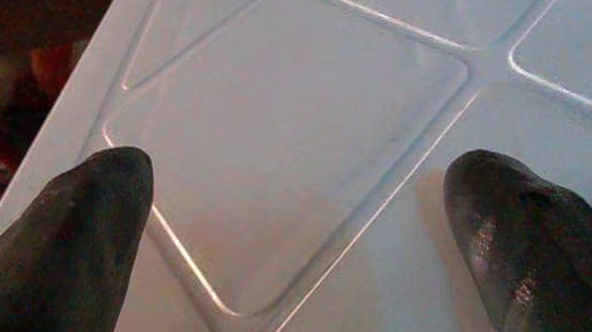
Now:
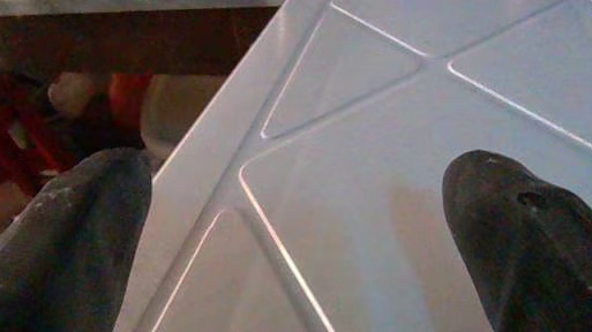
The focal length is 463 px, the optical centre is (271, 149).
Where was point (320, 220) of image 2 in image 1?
[174, 156]
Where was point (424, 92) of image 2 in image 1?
[271, 9]
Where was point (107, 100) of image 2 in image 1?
[34, 80]
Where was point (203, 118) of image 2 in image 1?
[69, 84]
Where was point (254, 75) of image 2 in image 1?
[115, 28]
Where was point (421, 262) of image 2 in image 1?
[261, 172]
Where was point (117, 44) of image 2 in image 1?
[2, 23]
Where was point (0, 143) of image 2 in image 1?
out of view
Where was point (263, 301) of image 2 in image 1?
hidden
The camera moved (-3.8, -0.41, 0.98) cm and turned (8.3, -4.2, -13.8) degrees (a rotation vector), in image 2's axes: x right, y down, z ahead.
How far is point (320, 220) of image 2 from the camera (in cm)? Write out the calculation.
Match in image 1: (174, 156)
Lens distortion: small
Without the rotation = (174, 156) rotated by (-8.3, 4.2, 13.8) degrees = (201, 203)
Shift in x = 201 - 320 = -119 px
Pixels from centre = 201 - 271 = -70 px
Depth = (focal length * move right - pixels from centre * move ahead) / shift = (463 * (-3.8) - (-70) * 0.98) / (-119) = (-1759.4 - (-68.6)) / (-119) = -1690.8 / (-119) = 14.2 cm
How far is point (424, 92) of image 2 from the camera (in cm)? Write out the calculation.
Match in image 1: (271, 9)
Lens distortion: small
Without the rotation = (271, 9) rotated by (-8.3, 4.2, 13.8) degrees = (329, 86)
Shift in x = 329 - 424 = -95 px
Pixels from centre = 329 - 271 = 58 px
Depth = (focal length * move right - pixels from centre * move ahead) / shift = (463 * (-3.8) - 58 * 0.98) / (-95) = (-1759.4 - 56.84) / (-95) = -1816.24 / (-95) = 19.1 cm
